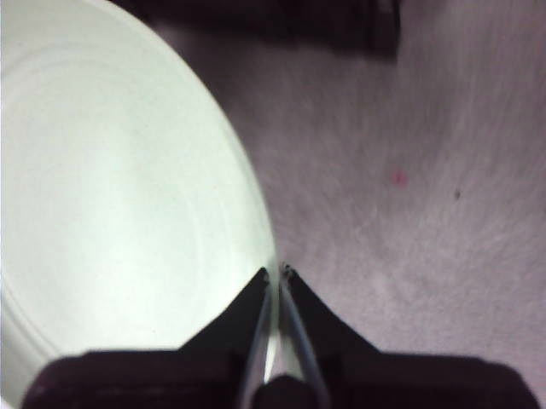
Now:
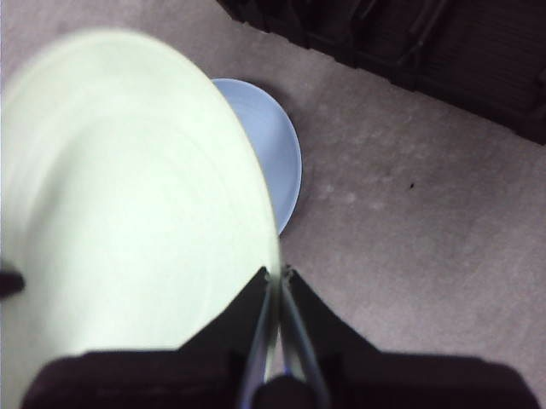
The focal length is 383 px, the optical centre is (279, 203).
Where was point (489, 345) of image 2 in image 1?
hidden
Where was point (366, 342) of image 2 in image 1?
on the gripper
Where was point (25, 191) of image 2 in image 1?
out of view
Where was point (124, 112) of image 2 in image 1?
out of view
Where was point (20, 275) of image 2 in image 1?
out of view
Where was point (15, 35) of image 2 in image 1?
out of view
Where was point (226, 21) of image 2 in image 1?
out of view
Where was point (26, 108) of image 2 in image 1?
out of view
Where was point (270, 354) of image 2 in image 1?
moved
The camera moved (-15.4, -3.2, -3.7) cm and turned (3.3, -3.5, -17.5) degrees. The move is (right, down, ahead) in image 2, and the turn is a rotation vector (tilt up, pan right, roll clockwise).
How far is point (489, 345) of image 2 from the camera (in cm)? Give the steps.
Match in image 1: hidden, so can't triangulate
Estimated depth ≈ 31.5 cm
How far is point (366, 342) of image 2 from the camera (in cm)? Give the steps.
Match in image 1: it moves with the camera, so can't triangulate
Estimated depth ≈ 8.4 cm
